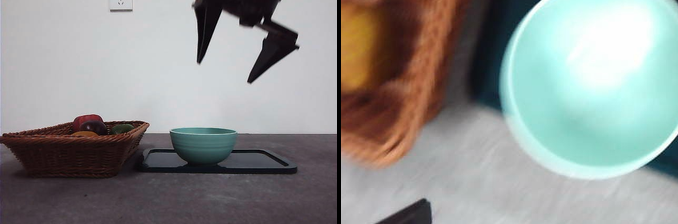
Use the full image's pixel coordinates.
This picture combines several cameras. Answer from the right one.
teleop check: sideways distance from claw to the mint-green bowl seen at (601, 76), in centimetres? right: 2.8
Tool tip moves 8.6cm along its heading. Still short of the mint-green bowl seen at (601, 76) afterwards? Yes.
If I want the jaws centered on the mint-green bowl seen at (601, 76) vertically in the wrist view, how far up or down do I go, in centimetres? up: 0.6
